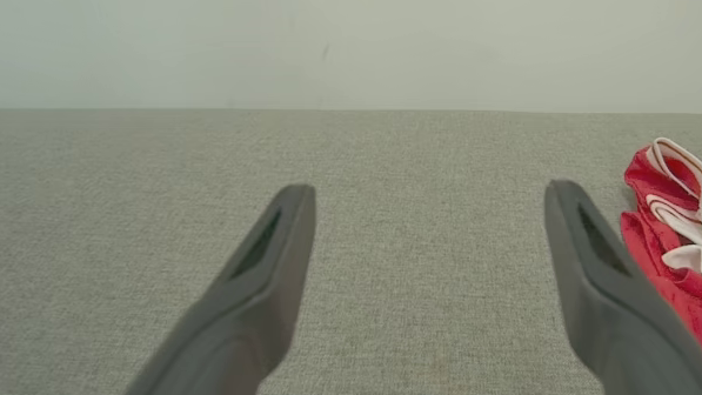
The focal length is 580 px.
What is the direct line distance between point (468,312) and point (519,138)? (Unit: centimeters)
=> roughly 18.8 centimeters
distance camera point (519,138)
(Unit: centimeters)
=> Roughly 41.2 centimeters.
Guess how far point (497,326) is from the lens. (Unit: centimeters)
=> Estimated at 25.8 centimeters.
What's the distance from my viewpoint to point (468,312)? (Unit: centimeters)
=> Its depth is about 26.6 centimeters.
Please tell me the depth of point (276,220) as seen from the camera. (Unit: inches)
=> It's roughly 4.0 inches from the lens.
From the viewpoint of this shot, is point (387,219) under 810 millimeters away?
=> yes
